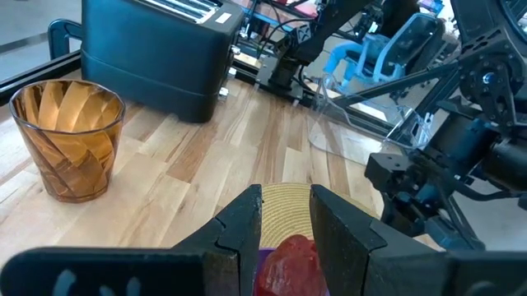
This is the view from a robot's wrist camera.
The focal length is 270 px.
- How far must the end effector move forward until its tips are level with the amber cup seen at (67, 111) in cm? Just the number.
= 19.2
- I need to line up with the amber cup. How far sideways in cm?
= left 23.0
